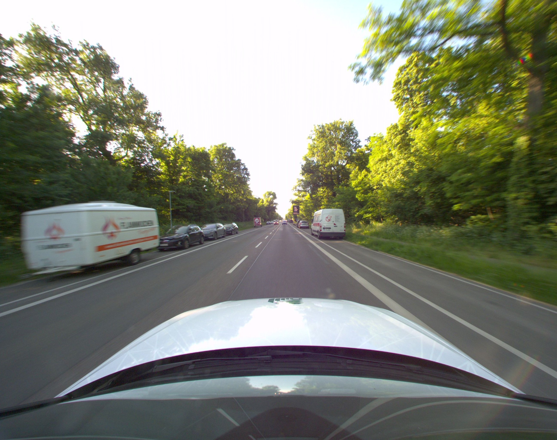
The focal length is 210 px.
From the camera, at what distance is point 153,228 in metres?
9.54

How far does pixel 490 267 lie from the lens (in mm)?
5485

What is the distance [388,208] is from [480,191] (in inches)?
325

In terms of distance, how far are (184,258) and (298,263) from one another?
536 centimetres

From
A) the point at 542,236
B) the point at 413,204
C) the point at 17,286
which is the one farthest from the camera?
the point at 413,204

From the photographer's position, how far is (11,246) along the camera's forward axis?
9.99 meters

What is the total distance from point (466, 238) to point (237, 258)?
1213cm

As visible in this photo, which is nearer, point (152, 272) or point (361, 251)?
point (152, 272)

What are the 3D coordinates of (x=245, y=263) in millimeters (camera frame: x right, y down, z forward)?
(-1326, 1590, 7495)

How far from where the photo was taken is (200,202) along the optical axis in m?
38.2

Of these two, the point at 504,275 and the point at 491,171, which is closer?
the point at 504,275

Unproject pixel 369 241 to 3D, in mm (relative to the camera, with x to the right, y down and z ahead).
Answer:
(5524, 1408, 13178)

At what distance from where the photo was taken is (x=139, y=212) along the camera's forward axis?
28.6 ft

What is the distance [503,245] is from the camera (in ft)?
27.5

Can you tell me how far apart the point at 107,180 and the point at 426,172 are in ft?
76.7

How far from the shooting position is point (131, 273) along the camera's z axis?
6.80 meters

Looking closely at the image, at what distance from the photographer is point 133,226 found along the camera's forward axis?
8286 millimetres

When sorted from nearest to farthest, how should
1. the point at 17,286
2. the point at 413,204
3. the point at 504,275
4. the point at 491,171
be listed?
the point at 504,275 < the point at 17,286 < the point at 491,171 < the point at 413,204

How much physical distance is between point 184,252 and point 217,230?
8401 millimetres

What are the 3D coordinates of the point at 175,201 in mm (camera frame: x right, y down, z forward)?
(-16572, -2661, 32308)

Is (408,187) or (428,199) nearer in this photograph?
(428,199)

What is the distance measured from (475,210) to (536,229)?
5024 mm

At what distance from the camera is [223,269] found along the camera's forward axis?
6617mm
